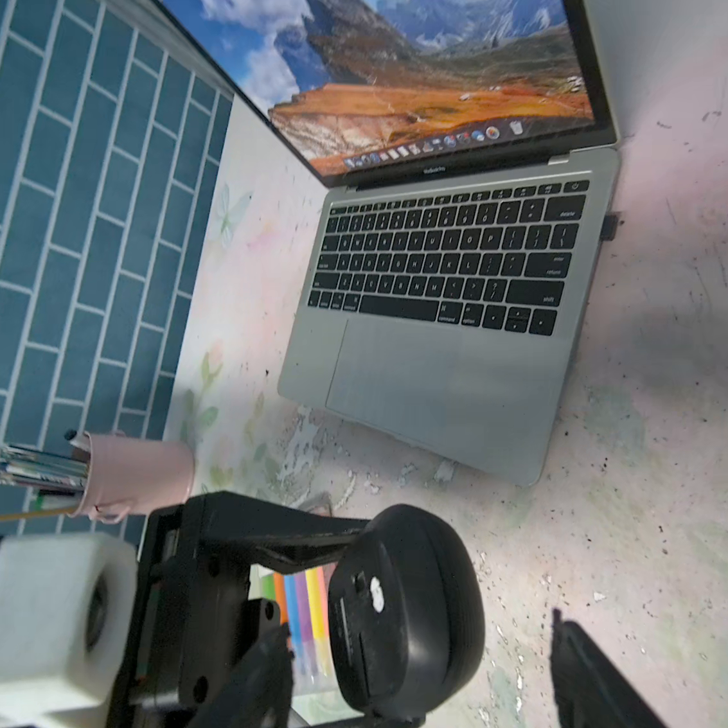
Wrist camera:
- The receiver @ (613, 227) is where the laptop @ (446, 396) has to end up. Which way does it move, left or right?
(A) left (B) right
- (B)
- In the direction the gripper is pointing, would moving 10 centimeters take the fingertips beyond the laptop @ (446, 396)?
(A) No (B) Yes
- (A)
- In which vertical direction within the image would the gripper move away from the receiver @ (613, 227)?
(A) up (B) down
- (B)
